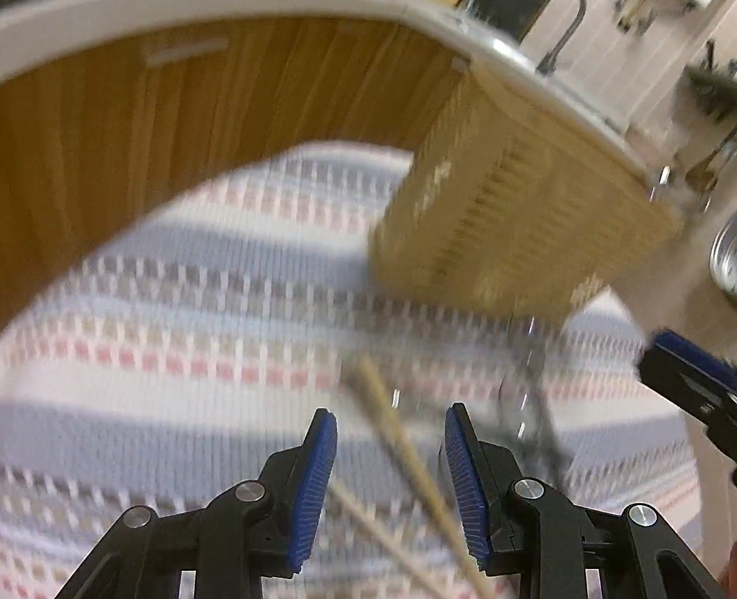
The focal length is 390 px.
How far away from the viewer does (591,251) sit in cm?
23.7

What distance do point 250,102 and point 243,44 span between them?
0.470ft

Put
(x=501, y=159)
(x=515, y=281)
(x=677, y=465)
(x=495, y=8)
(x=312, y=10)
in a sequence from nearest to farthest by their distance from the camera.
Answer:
(x=501, y=159) < (x=515, y=281) < (x=677, y=465) < (x=312, y=10) < (x=495, y=8)

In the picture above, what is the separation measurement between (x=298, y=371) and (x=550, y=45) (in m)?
1.593

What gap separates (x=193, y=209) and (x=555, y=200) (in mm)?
228

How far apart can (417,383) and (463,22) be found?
146.7 centimetres

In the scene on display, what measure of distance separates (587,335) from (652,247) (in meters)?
0.128

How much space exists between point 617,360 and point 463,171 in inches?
11.07

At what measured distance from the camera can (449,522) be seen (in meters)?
0.181

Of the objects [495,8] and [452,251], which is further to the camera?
[495,8]

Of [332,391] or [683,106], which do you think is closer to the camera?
[332,391]

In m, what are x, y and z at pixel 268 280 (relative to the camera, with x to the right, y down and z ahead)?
(-0.061, -0.012, 0.231)

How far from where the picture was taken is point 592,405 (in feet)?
0.927

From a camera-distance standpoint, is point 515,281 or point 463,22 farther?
point 463,22

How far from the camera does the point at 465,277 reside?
258mm

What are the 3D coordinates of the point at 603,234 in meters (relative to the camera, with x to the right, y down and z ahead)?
(0.155, -0.046, 0.220)

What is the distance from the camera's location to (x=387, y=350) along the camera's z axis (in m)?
0.235

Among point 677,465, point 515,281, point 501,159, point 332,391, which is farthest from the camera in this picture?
point 677,465

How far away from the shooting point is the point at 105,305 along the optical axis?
0.178 metres

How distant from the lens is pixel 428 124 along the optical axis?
40.71 inches

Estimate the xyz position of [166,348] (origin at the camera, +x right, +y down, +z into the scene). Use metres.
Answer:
(-0.105, 0.024, 0.181)

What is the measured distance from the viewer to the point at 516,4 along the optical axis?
44.11 inches

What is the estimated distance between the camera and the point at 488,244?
0.231 metres
